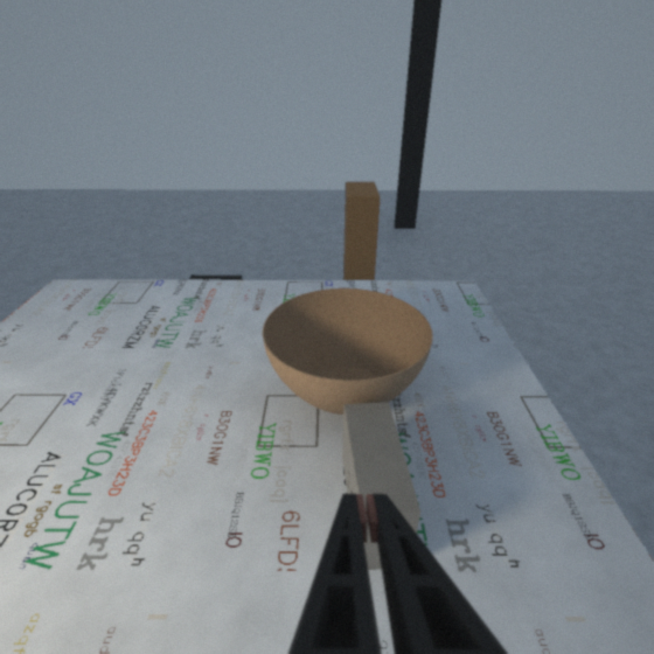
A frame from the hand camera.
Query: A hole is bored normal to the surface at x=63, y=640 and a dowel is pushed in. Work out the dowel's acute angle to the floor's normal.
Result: about 0°
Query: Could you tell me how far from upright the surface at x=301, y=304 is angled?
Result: about 9°
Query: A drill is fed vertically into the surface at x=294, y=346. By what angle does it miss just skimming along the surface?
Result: about 33°
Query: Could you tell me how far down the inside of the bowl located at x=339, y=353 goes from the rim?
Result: about 0.08 metres
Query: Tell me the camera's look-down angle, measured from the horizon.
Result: about 33°
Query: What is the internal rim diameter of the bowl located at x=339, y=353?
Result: about 0.16 metres
